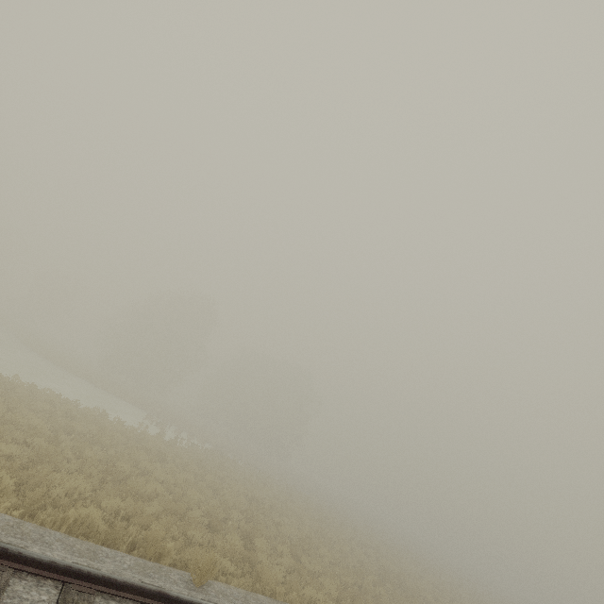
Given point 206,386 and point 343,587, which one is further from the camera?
point 206,386

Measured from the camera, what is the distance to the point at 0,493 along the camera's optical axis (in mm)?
6305

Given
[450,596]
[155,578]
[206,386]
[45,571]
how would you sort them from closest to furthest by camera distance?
1. [45,571]
2. [155,578]
3. [450,596]
4. [206,386]

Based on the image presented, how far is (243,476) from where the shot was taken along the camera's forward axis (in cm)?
2380

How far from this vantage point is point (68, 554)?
17.6 feet

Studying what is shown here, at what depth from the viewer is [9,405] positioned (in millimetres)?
11312

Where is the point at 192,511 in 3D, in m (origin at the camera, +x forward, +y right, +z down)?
(11.45, -4.13, 7.92)

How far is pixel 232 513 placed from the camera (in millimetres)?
12727

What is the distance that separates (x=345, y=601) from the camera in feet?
33.9

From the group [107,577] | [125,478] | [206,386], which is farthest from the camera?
[206,386]

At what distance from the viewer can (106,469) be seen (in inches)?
398

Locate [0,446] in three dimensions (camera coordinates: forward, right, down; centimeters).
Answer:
(770, -769, 369)

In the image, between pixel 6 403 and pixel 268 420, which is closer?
pixel 6 403

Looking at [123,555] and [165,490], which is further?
[165,490]
